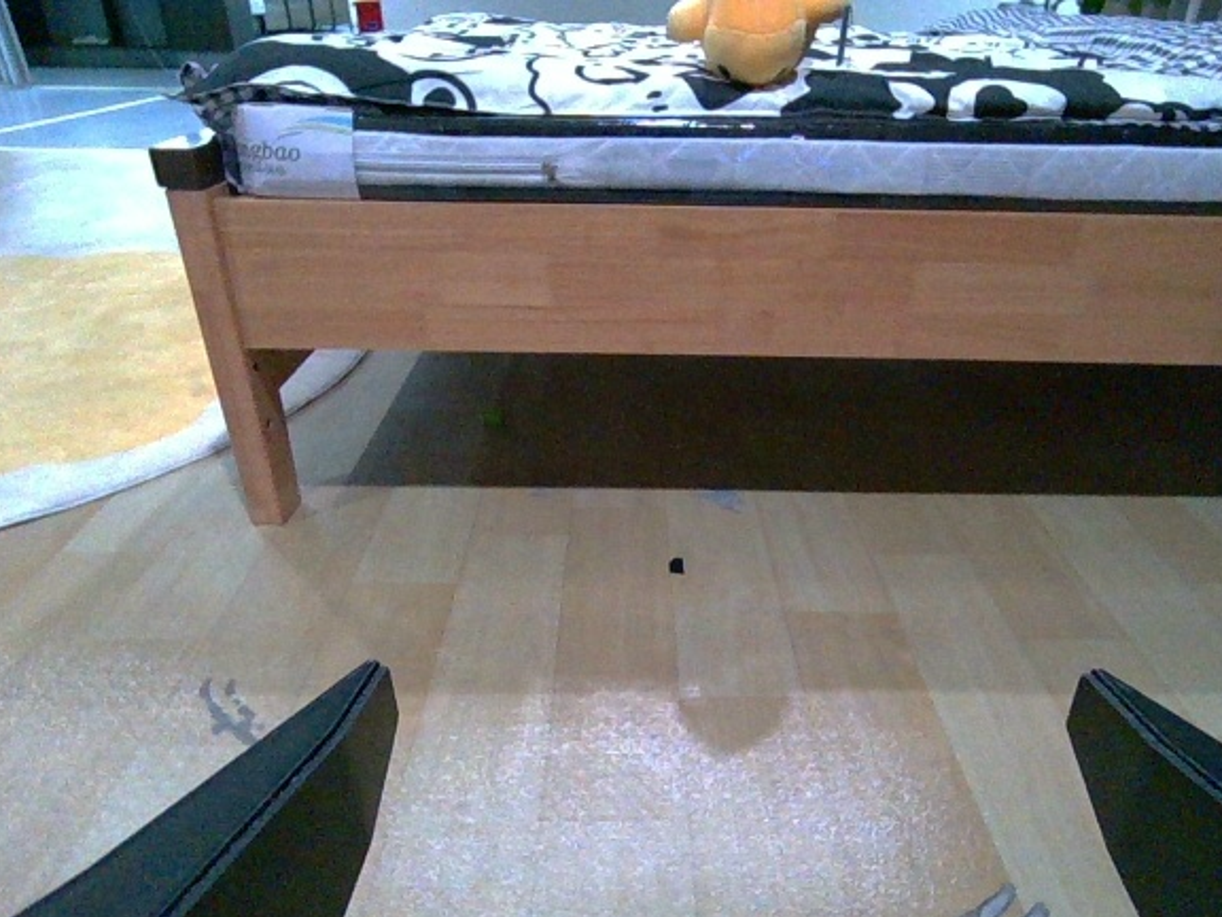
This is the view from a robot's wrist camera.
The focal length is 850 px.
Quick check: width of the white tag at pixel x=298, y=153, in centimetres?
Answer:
Around 11.8 centimeters.
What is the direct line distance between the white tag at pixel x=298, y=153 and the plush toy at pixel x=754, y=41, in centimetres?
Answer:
Around 48.0 centimeters.
